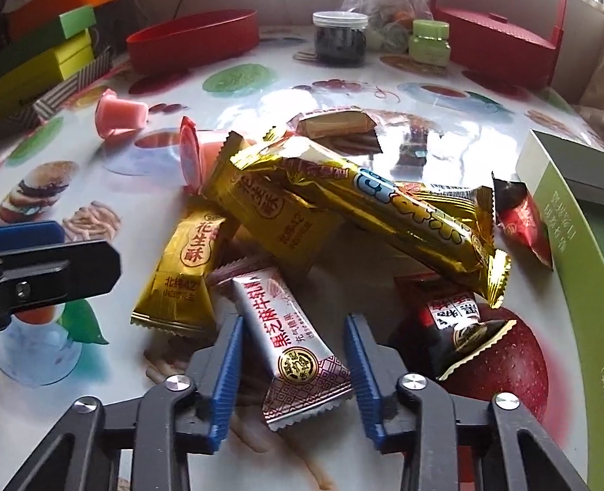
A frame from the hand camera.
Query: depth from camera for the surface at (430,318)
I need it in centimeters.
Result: 11.2 cm
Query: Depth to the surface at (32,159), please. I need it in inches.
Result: 9.7 in
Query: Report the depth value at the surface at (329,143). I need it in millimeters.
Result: 219 mm
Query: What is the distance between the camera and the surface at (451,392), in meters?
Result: 0.108 m
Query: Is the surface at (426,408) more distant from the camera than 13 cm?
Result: no
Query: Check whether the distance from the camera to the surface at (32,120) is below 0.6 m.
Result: yes
